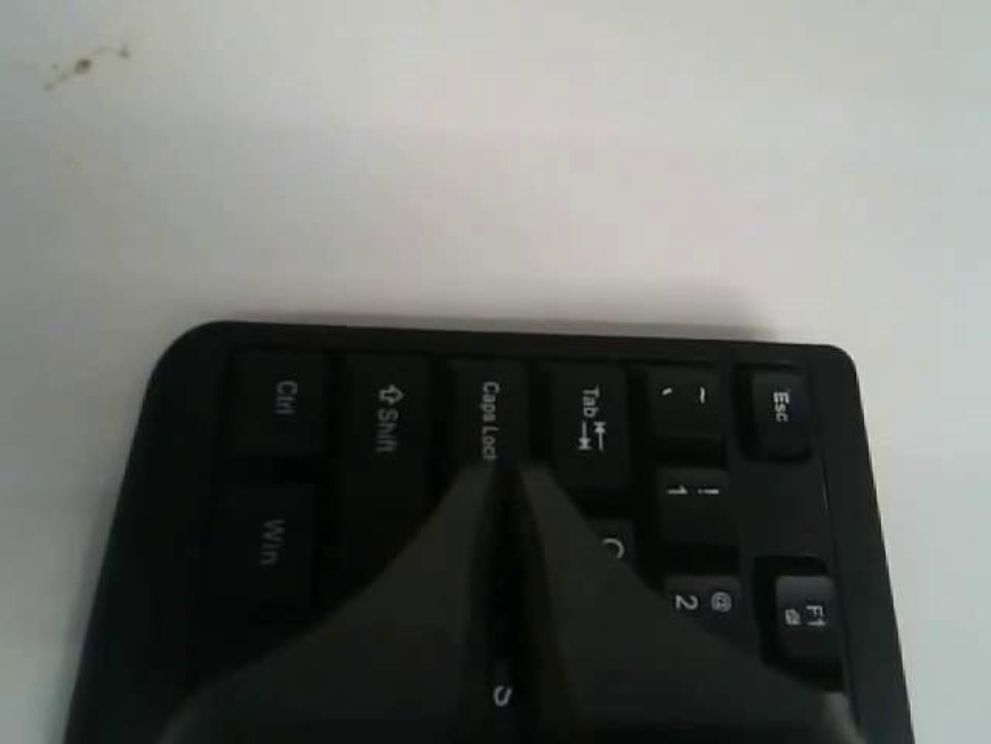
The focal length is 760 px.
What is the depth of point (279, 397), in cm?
13.8
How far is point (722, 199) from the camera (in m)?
0.19
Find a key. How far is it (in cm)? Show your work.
Position in the image: (590, 430)
Opposite edges: (587, 365), (591, 489)
Size in the image = sqrt((591 - 587)^2 + (489 - 365)^2) = 124 px
Actual size: about 2.4 cm
Distance from the camera = focal length * actual size / size in the image = 760 * 2.4 / 124 = 14.7 cm
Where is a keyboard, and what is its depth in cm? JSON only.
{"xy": [298, 450], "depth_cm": 13.5}
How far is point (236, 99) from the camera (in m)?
0.18
